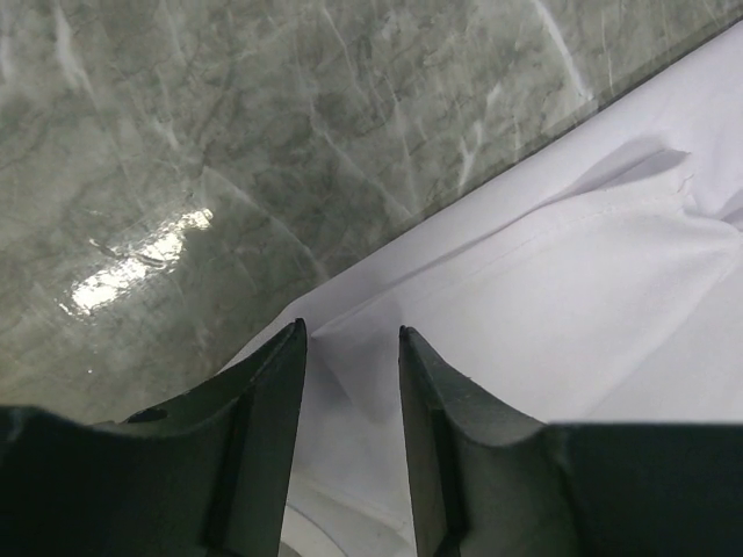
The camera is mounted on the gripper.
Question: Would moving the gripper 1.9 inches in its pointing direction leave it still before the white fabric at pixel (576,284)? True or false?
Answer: false

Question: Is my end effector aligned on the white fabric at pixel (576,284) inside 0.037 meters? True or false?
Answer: false

